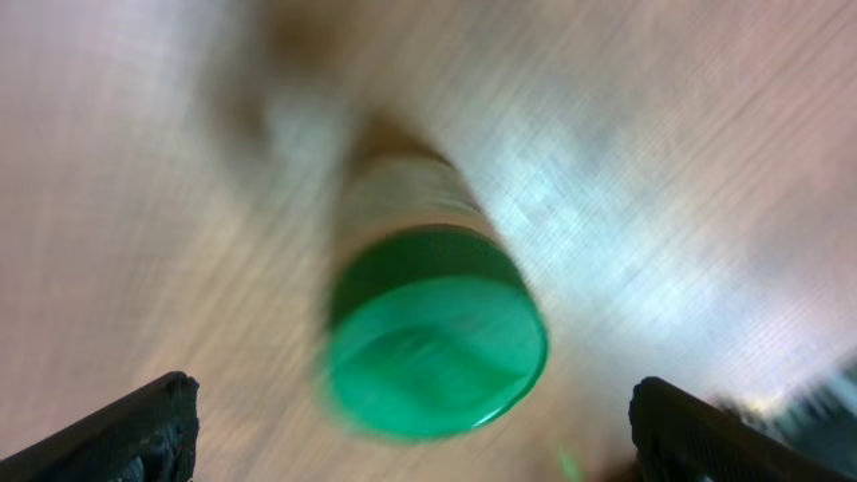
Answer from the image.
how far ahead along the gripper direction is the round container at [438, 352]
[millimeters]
19 millimeters

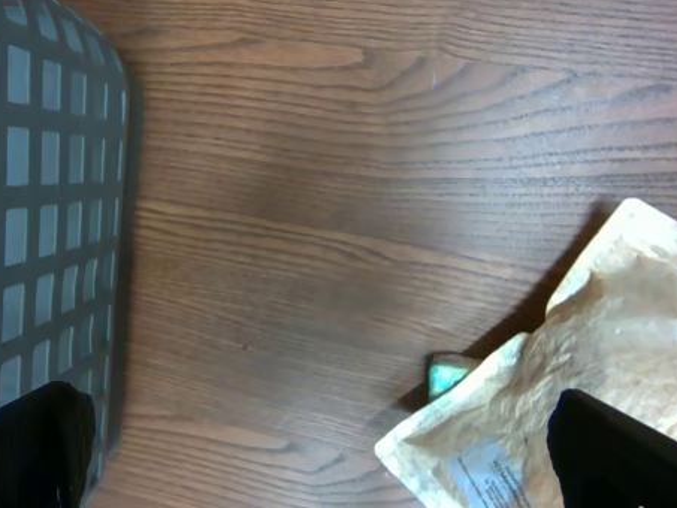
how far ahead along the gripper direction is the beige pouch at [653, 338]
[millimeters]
121 millimeters

